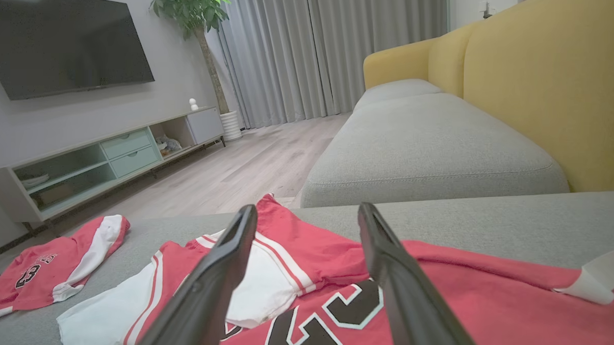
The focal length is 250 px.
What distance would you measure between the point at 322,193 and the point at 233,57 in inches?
148.85

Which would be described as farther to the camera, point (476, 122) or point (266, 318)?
point (476, 122)

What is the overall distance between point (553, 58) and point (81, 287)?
38.09 inches

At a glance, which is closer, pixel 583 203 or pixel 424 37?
pixel 583 203

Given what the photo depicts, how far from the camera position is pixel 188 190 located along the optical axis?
6.006ft

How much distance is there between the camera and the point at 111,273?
1.101ft

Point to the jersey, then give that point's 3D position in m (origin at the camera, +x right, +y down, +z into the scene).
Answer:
(487, 303), at (0.126, 0.092, 0.166)

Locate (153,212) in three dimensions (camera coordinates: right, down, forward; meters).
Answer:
(-0.985, 0.255, 1.575)

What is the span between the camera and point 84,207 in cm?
196.4

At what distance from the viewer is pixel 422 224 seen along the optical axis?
0.30m

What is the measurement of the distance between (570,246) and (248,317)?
0.30 m

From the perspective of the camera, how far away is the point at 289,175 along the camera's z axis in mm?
1685

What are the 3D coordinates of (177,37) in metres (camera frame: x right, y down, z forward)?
(-1.500, -1.560, 2.981)

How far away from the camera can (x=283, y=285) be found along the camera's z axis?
9.16 inches

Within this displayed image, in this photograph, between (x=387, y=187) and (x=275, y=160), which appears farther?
(x=275, y=160)

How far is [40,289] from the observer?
0.31 m

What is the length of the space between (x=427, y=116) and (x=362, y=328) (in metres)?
0.84

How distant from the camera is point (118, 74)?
2.20 meters
